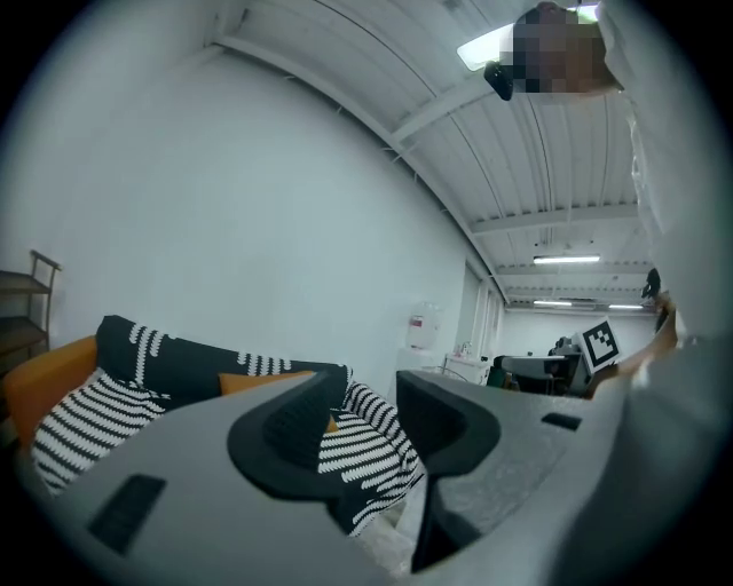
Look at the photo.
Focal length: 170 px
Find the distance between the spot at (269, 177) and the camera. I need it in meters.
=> Depth: 0.921m.
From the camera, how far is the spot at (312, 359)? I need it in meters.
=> 1.092m or so.
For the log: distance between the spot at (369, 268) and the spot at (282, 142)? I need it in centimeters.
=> Around 117.7cm, point to point.
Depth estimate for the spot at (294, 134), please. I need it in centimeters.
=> That's 99.3cm.
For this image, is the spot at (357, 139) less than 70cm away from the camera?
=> no
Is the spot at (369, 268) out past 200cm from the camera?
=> no
